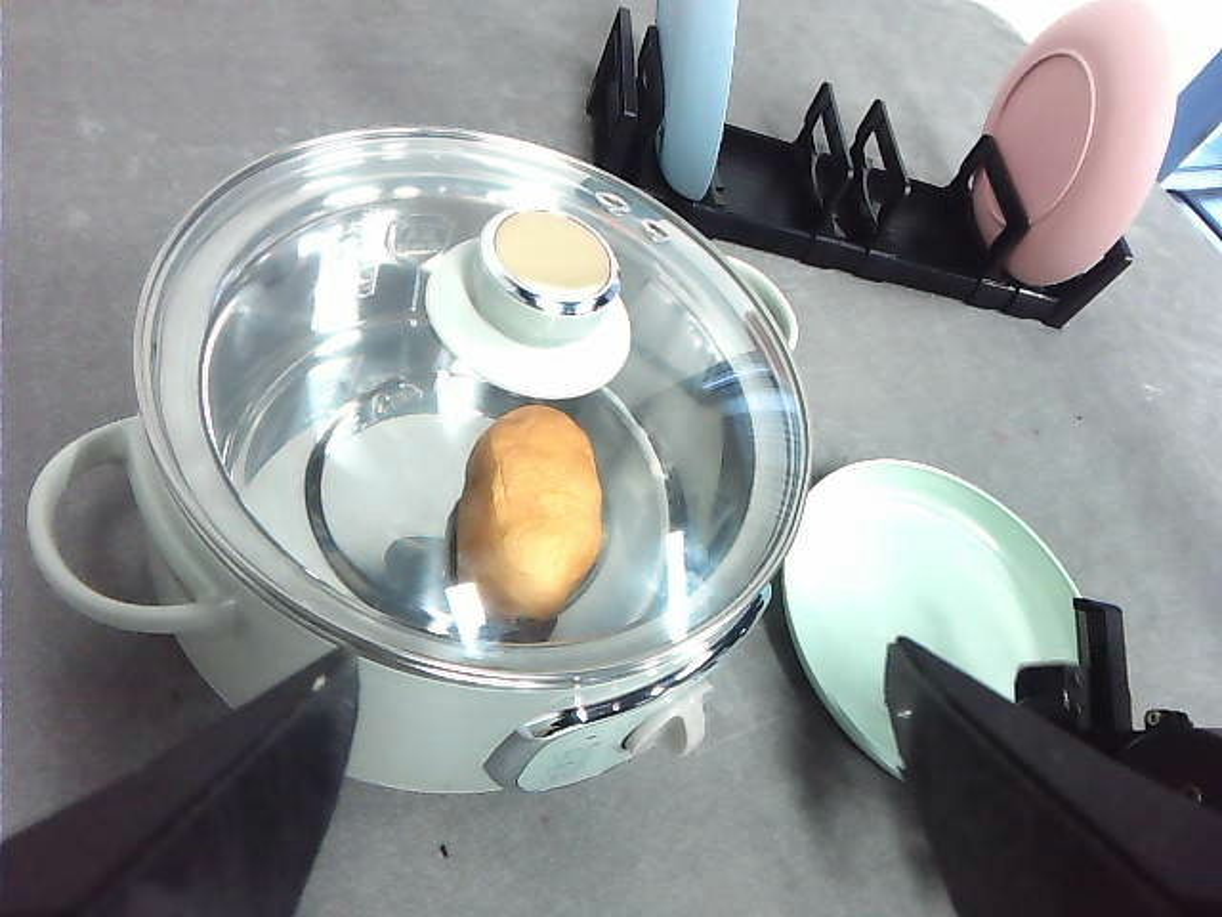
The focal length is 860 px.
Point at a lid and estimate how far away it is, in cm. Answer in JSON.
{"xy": [379, 291], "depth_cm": 38.7}
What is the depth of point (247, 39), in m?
0.585
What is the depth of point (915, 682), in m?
0.109
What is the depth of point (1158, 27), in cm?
54.5
